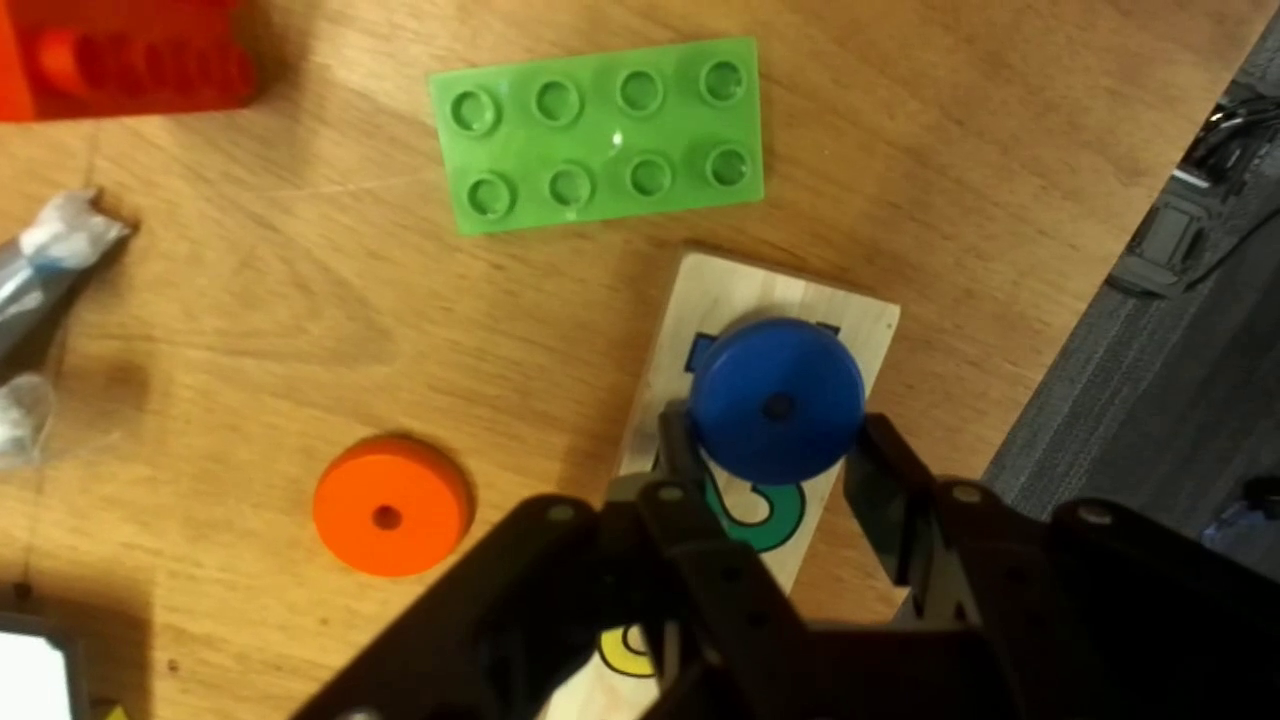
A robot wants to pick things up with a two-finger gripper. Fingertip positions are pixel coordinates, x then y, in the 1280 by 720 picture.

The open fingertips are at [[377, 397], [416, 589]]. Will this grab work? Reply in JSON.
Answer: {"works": true}

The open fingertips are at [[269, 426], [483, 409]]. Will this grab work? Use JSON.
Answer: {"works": false, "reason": "slips"}

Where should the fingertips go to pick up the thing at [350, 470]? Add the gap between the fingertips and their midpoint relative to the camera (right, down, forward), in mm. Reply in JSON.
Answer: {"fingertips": [[283, 452], [505, 545]], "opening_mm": 61, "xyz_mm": [-64, 36, 192]}

